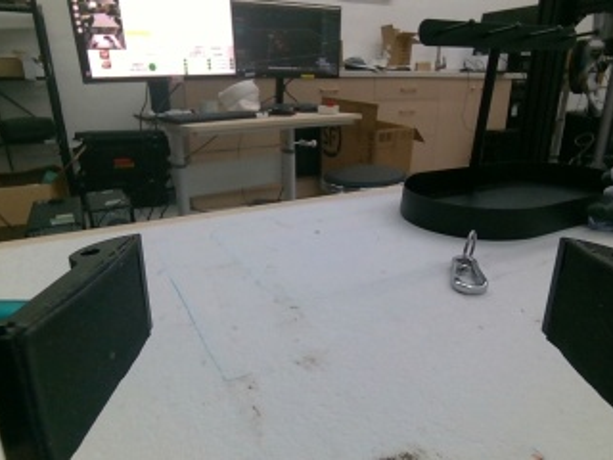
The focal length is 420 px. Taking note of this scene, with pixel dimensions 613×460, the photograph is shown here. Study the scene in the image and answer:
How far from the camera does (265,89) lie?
2.194 meters

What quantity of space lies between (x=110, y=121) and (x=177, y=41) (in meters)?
1.356

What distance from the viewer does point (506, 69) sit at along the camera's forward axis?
2.910 metres

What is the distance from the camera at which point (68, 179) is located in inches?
97.33

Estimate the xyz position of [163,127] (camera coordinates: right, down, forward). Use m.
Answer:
(-0.544, -0.391, 1.581)

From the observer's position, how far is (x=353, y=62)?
2.814 metres

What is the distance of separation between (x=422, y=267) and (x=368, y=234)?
79 millimetres

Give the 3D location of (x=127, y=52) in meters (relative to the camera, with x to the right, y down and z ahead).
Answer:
(-0.663, -0.656, 1.527)

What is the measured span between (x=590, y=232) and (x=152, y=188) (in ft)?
8.262

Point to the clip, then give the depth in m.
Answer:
[468, 275], 0.303 m

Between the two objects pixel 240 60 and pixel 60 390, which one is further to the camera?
pixel 240 60

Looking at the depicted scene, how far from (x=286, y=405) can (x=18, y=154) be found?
3088mm

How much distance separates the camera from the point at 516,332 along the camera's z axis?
240mm

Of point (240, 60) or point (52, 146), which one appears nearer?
point (240, 60)

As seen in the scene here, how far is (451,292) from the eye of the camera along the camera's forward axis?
0.943 ft

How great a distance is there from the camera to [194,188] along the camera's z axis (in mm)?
1990

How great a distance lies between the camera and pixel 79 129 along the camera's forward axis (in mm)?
2671

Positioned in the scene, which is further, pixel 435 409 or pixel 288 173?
pixel 288 173
